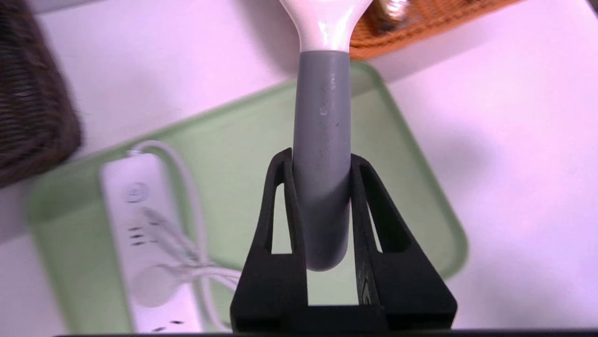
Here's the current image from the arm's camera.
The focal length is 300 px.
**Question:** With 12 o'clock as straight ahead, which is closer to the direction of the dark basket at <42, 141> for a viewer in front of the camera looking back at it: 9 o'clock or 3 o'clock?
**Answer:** 3 o'clock.

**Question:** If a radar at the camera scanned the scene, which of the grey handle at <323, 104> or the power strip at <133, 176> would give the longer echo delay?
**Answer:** The power strip.

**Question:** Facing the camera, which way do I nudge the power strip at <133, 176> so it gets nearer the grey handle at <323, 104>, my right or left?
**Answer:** Left.

